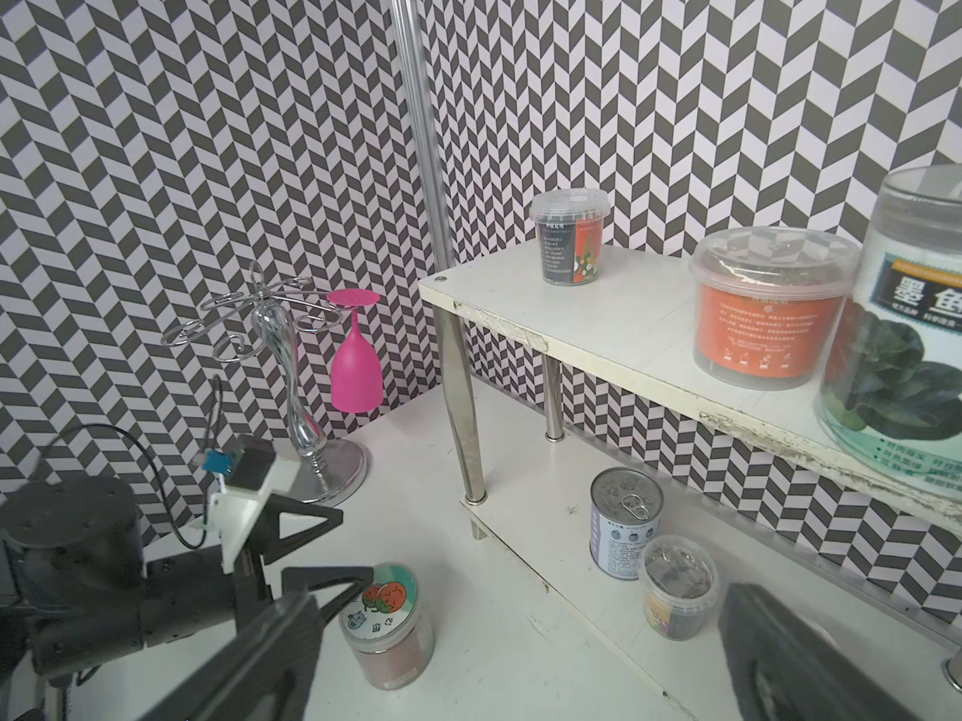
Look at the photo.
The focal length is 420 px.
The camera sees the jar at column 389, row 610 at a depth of 41.6 centimetres.
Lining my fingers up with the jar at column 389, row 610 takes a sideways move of 11.1 centimetres to the left.
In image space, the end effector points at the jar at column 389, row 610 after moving down.
